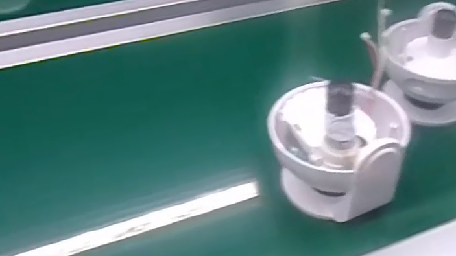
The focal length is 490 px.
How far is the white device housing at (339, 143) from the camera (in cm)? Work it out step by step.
Edges: (268, 134), (411, 134)
Physical size ≈ 12.8 cm
Apparent size = 411 - 268 = 143 px
Depth = focal length · physical size / apparent size = 490 · 12.8 / 143 = 43.9 cm
